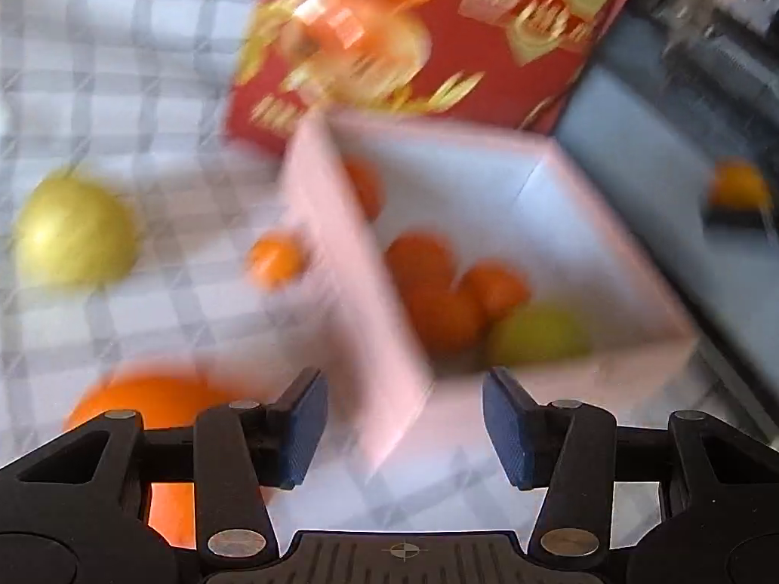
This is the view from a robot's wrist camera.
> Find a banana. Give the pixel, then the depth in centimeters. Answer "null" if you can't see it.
null
> Is there a small orange in view?
Yes
